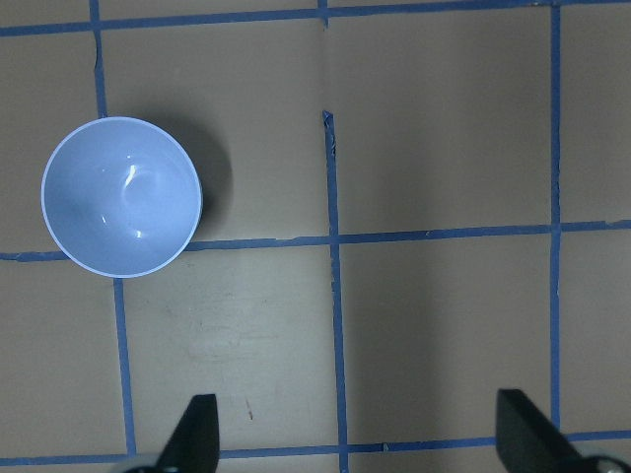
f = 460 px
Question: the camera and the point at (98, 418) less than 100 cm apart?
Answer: Yes.

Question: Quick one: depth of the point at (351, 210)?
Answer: 49.4 cm.

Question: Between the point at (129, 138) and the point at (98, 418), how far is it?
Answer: 31.5 cm.

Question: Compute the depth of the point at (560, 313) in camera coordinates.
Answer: 50.0 cm.

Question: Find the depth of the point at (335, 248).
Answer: 49.7 cm.

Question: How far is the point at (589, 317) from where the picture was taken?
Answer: 49.9 cm.

